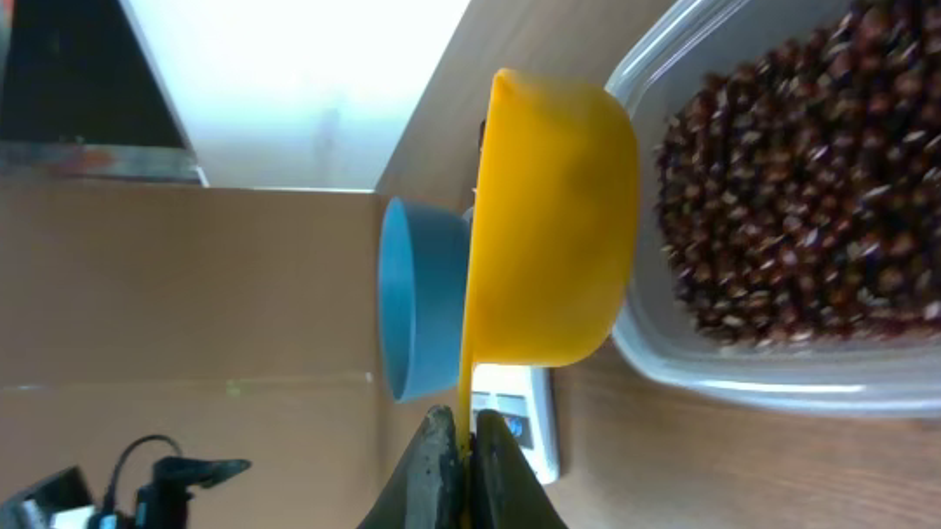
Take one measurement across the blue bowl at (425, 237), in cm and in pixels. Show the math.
Actual size ~ 14.6 cm
Edges: (411, 398), (427, 206)
Size in pixels = sqrt((427 - 411)**2 + (398 - 206)**2) = 193 px
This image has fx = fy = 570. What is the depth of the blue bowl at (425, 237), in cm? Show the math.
Depth = focal length * actual size / size in pixels = 570 * 14.6 / 193 = 43.1 cm
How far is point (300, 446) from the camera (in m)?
1.160
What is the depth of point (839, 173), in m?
0.160
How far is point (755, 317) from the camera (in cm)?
18.0
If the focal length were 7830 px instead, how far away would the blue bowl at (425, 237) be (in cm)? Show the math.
Depth = focal length * actual size / size in pixels = 7830 * 14.6 / 193 = 592.3 cm
